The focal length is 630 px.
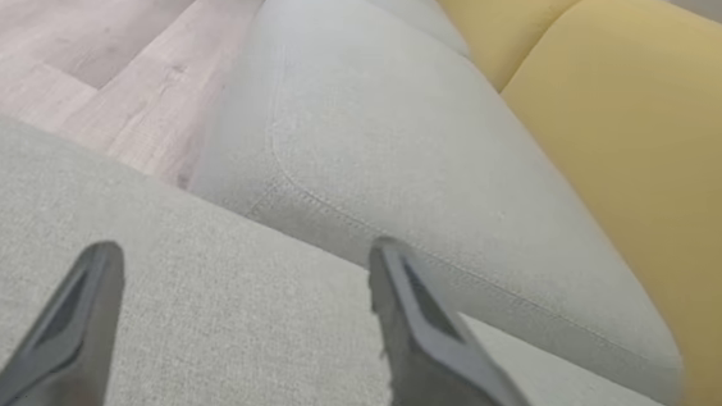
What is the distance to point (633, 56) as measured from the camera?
1.268m

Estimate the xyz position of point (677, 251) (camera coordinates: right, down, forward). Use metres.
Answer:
(0.419, 0.065, 0.926)

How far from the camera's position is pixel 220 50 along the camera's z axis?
1.841 meters

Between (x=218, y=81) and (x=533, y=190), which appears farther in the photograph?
(x=218, y=81)

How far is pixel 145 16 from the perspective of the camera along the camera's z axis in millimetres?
1747

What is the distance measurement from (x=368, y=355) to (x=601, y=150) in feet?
3.116

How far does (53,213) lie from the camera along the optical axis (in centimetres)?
32.1

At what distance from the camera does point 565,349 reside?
2.264 ft

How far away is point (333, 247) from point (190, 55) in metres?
1.246

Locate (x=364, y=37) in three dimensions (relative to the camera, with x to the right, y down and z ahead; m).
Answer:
(0.003, -0.295, 1.138)

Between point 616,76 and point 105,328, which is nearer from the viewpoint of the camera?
point 105,328

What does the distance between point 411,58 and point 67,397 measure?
1.183 meters

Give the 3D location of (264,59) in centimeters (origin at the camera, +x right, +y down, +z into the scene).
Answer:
(-14.7, -21.9, 94.6)

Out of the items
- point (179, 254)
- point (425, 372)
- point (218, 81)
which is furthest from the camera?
point (218, 81)

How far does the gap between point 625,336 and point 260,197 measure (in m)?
0.421

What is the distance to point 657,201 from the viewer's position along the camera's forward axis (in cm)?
100.9

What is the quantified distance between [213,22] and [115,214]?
182.2 centimetres

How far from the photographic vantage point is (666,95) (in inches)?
44.11

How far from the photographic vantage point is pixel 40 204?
32.3 centimetres

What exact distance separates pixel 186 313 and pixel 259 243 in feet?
0.353

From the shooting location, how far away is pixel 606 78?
1.310 metres

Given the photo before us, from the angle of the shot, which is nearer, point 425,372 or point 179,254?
point 425,372

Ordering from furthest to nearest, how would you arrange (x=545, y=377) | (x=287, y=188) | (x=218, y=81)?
(x=218, y=81), (x=287, y=188), (x=545, y=377)
